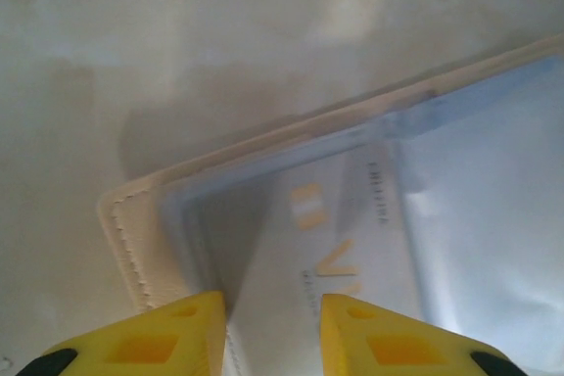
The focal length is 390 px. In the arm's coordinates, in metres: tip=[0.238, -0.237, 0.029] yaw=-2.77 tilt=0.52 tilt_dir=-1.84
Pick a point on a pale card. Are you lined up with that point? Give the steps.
Pale card: at (335, 247)
Where the gripper would land: (259, 296)
Gap right in the image ≈ 0.022 m
Gap up in the image ≈ 0.012 m
Image right, in the arm's axes = (cos(yaw), sin(yaw)) = (cos(-2.77), sin(-2.77)) = (-0.932, -0.363)
Image up, in the arm's axes = (-sin(yaw), cos(yaw)) = (0.363, -0.932)
Move = gap right · image right + gap up · image up = 0.022 · (-0.932, -0.363) + 0.012 · (0.363, -0.932) = (-0.016, -0.019) m
Target = tip + move = (0.238, -0.237) + (-0.016, -0.019) = (0.222, -0.256) m
Distance to move = √((-0.016)² + (-0.019)²) = 0.025 m
Lined up (within 0.02 m)? 0.025 ≥ 0.02, so no
